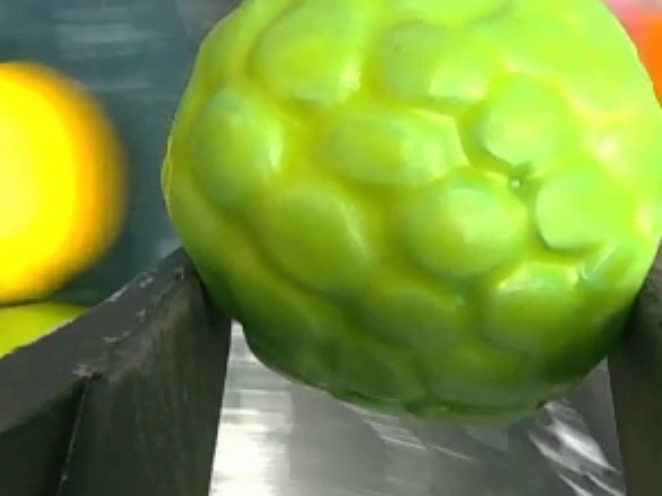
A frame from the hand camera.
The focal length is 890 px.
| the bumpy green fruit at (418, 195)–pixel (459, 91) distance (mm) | 14 |
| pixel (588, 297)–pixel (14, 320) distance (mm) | 260 |
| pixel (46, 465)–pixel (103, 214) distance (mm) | 271 |
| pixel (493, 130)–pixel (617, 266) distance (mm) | 27 |
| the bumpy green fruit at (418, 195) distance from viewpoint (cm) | 10.8 |
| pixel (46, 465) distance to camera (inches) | 3.1 |
